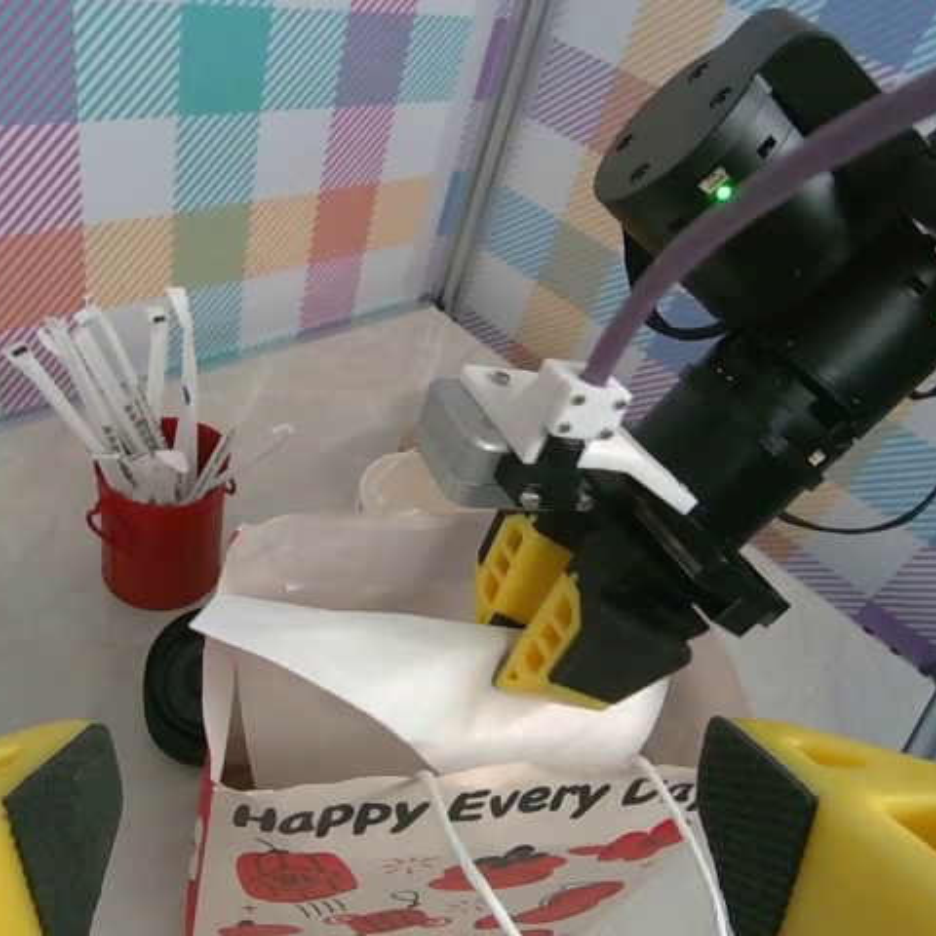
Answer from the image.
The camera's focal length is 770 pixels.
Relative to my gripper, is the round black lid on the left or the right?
Looks like left.
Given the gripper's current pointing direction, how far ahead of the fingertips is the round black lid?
0.314 meters more.
